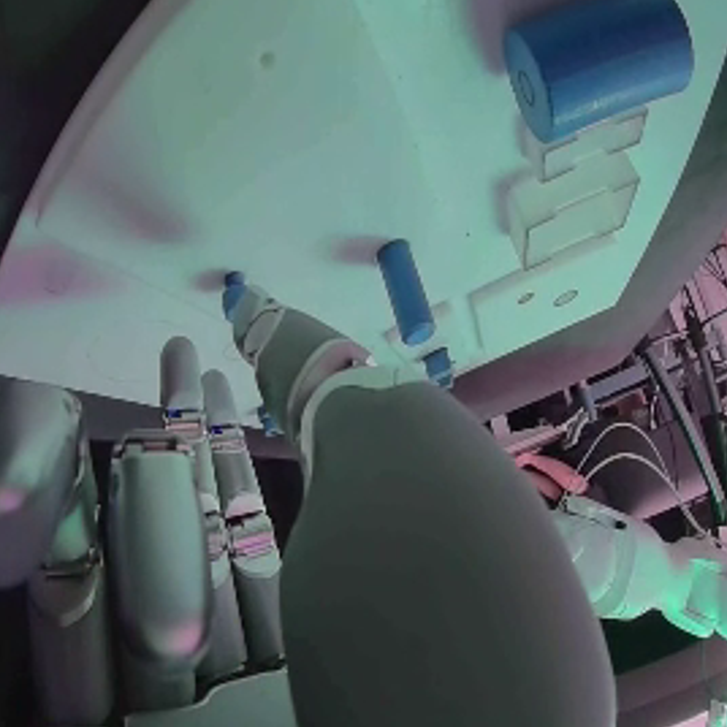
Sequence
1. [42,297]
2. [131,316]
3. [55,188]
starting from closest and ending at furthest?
[55,188]
[42,297]
[131,316]

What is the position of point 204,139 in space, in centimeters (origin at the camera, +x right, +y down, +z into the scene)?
(-4.7, -5.8, 10.2)

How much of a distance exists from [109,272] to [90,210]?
4.4cm

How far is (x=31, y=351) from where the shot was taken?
0.483 feet

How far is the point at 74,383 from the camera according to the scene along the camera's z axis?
18.5 cm

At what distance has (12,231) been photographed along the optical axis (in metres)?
0.101

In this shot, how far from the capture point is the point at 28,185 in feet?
0.311

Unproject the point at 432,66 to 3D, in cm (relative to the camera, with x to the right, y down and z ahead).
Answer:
(2.5, -8.2, 11.4)

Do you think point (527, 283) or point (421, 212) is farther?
point (527, 283)

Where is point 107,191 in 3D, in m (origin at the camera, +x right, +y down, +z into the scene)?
(-0.080, -0.049, 0.097)

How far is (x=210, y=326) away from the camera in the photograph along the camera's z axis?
19.2 centimetres

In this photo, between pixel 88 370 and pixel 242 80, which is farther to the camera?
pixel 88 370

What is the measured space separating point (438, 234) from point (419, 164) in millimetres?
49

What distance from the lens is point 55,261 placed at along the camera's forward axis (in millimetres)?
118

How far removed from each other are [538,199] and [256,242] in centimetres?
13.5

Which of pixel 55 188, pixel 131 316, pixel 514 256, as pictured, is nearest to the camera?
pixel 55 188

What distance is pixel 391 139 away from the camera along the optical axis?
135mm

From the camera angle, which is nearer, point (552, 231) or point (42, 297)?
point (42, 297)

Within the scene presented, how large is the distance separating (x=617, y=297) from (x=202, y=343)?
402 mm

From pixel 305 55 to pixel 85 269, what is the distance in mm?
115

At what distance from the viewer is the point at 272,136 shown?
114 mm

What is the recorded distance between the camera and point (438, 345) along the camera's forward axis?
11.95 inches
